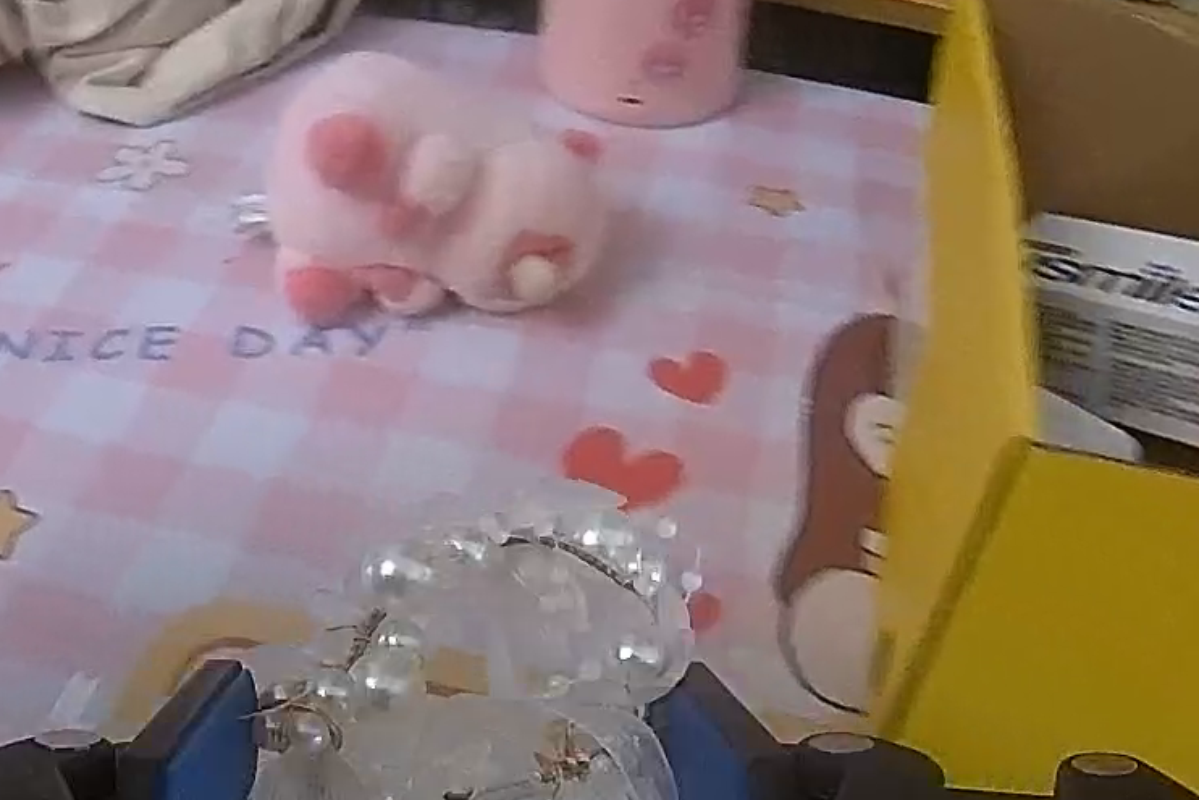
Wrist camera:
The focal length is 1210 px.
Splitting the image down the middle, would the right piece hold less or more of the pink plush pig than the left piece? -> less
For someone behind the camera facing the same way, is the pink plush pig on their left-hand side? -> yes
